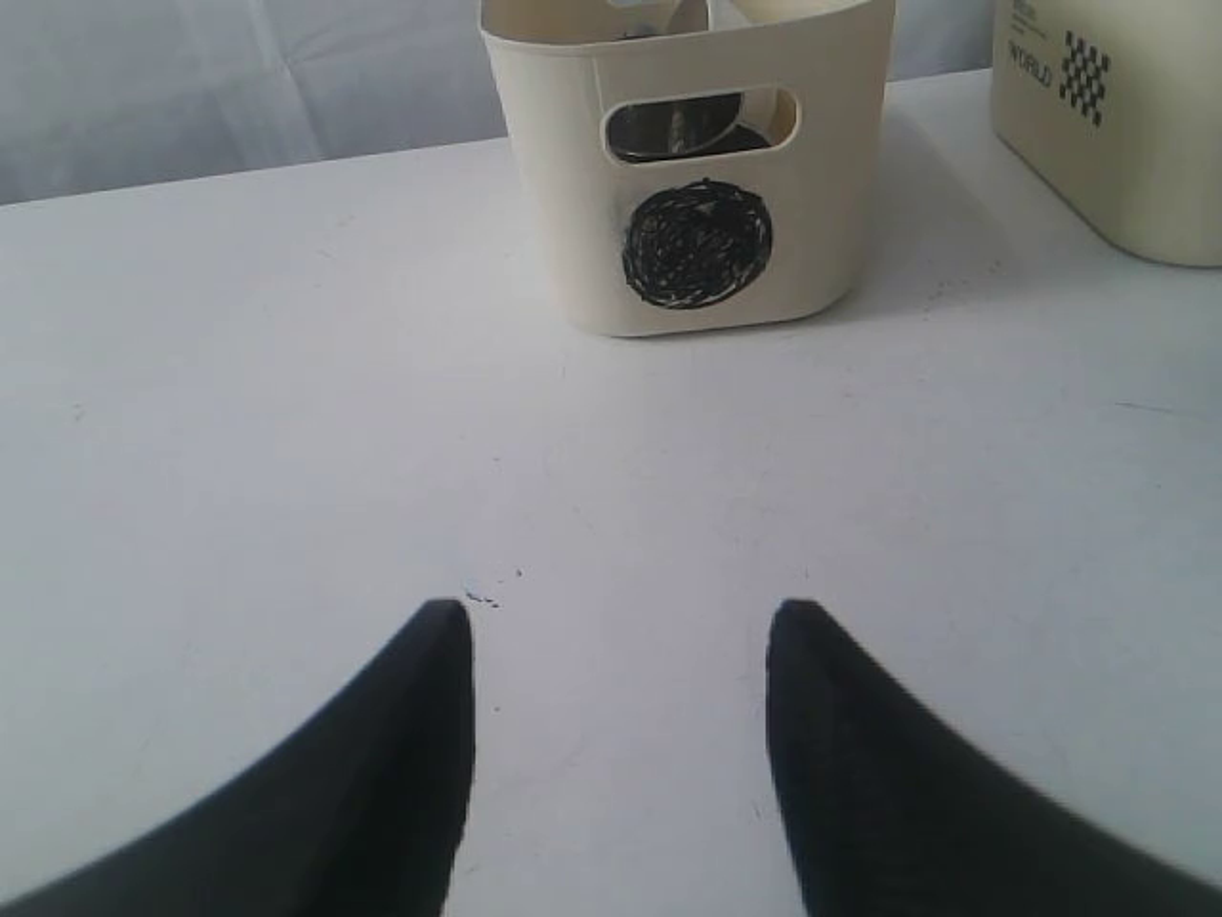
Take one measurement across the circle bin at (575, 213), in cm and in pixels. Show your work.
Real size ≈ 14.6 cm
Opposite edges: (522, 169), (877, 169)
Apparent size = 877 − 522 = 355 px
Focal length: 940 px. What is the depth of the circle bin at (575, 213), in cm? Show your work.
Depth = focal length × real size / apparent size = 940 × 14.6 / 355 = 38.7 cm
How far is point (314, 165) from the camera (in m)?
0.69
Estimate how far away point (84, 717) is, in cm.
29.8
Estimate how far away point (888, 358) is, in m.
0.41
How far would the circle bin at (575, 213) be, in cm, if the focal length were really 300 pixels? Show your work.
Depth = focal length × real size / apparent size = 300 × 14.6 / 355 = 12.3 cm
